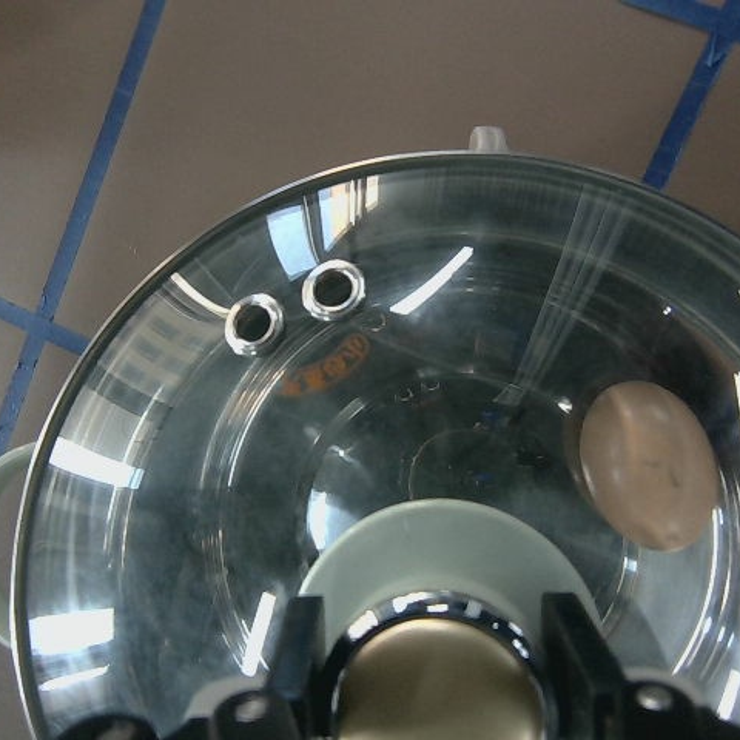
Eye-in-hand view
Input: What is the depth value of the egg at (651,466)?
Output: 23.2cm.
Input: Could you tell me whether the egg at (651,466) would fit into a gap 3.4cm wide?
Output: Nope.
